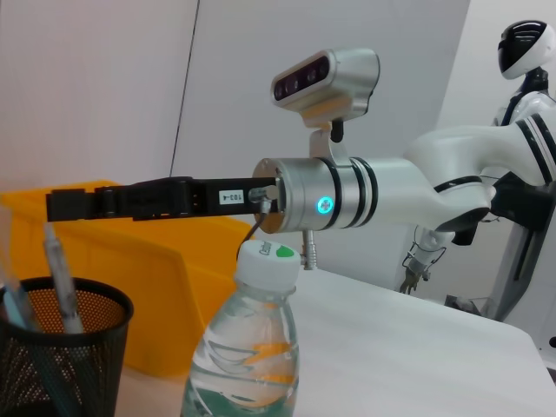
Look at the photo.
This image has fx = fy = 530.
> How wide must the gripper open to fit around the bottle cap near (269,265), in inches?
About 1.2 in
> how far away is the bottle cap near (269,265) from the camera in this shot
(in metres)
About 0.254 m
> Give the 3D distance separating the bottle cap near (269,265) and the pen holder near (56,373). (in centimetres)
About 14.5 cm
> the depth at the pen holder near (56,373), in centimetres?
About 30.1 cm
